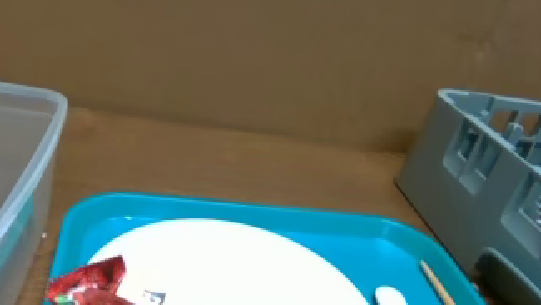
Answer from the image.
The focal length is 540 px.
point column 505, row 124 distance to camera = 59 cm
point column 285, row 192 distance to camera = 52 cm
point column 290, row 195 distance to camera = 52 cm
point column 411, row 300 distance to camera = 41 cm
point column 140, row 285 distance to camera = 34 cm
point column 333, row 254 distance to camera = 44 cm
